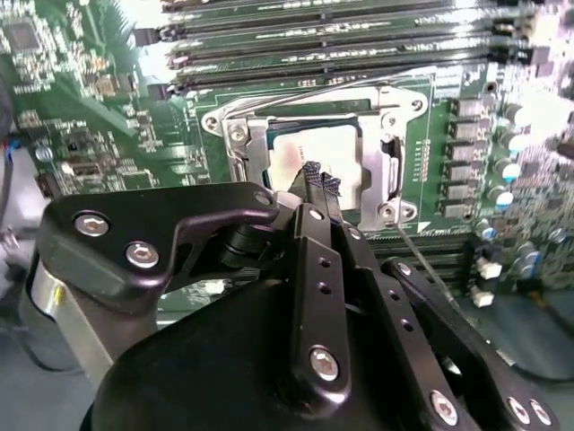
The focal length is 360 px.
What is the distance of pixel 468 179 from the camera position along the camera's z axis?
0.176 m

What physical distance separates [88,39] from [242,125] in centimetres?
7.4

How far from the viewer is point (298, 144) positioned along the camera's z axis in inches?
6.37

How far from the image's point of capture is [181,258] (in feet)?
0.312

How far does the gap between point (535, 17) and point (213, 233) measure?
0.458 feet

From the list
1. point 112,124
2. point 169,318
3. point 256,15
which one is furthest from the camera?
point 169,318

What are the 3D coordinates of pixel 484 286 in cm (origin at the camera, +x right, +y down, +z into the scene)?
(10.6, 3.9, 18.8)

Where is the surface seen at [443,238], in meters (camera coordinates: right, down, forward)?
(0.086, 0.013, 0.193)

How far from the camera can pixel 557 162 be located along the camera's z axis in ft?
0.559

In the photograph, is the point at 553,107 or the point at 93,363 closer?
the point at 93,363

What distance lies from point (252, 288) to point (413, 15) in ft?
0.414

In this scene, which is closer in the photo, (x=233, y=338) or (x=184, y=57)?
(x=233, y=338)

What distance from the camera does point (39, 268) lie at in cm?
7.1

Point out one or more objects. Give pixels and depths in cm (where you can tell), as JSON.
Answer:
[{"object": "green motherboard", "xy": [82, 135], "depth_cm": 17.1}, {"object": "cpu cover", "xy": [387, 165], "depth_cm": 16.0}, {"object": "thin wire rod", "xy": [420, 256]}]

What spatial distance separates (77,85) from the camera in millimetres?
160

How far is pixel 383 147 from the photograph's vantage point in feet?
0.557

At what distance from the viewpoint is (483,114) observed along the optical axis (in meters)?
0.160
